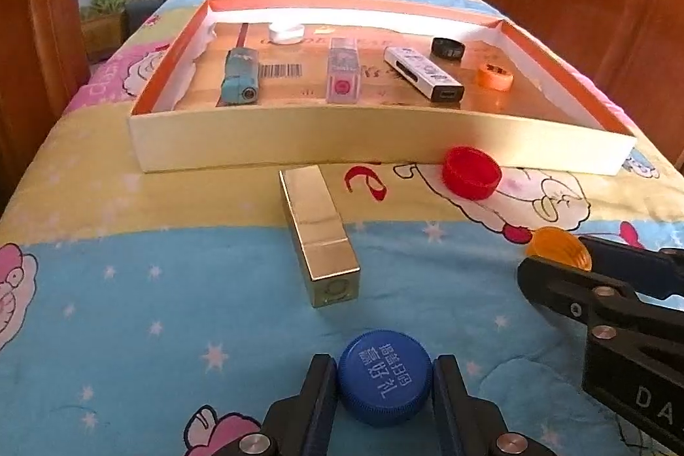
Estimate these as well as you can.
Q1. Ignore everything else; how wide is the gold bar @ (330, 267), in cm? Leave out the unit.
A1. 1.9

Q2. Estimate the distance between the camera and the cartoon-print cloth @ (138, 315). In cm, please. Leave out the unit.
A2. 12.8

